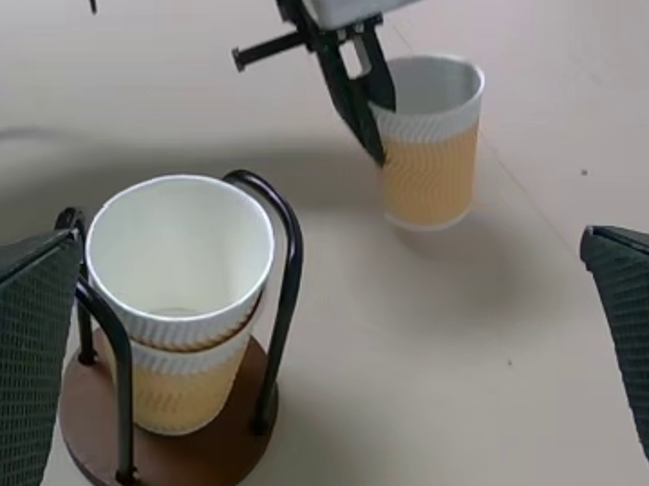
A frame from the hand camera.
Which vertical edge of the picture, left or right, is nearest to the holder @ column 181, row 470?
Left.
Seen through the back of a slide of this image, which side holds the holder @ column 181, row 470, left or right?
Right.
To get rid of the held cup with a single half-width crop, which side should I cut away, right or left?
Right.
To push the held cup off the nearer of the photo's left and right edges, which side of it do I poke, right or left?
Left.
